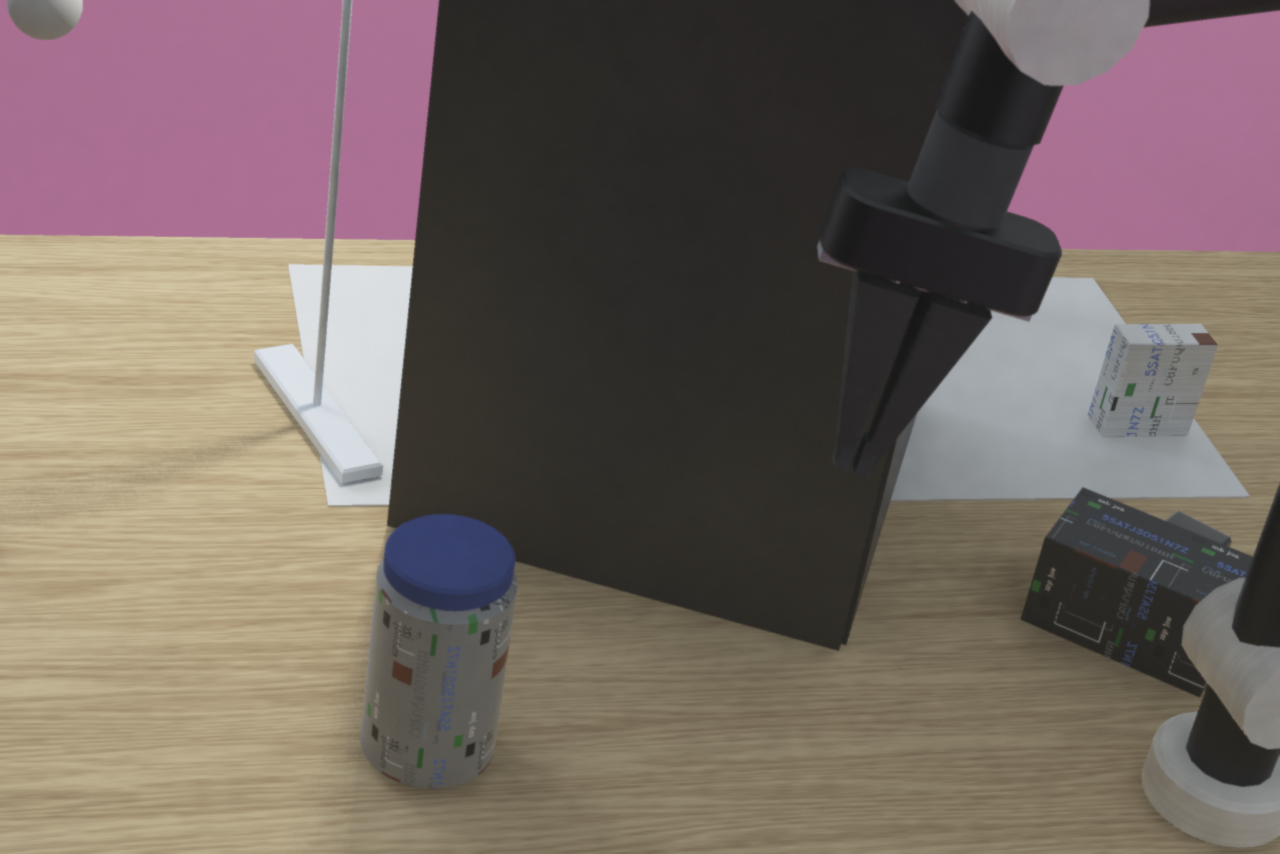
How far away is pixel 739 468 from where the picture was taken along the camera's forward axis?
139.7 centimetres

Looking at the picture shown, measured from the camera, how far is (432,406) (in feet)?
4.701

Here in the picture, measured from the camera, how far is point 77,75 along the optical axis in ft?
13.184

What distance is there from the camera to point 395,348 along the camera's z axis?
1.674m

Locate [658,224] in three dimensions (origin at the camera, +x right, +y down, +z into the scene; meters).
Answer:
(0.011, -0.119, 1.325)

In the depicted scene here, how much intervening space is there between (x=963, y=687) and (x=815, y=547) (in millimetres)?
135

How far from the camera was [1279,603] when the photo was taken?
4.171 ft

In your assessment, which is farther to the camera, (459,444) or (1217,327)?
(1217,327)

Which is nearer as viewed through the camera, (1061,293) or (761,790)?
(761,790)

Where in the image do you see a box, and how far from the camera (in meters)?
(1151, 380), 1.690 meters

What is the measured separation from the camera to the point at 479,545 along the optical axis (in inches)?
49.14

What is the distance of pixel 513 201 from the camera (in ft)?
4.403

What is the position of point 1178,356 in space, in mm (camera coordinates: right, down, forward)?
(401, -52, 1683)

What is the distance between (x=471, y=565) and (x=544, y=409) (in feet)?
0.664

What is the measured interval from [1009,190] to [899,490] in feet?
1.898

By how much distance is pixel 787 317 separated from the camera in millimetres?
1335

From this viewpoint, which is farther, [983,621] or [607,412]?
[983,621]

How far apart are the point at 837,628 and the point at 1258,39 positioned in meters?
3.867
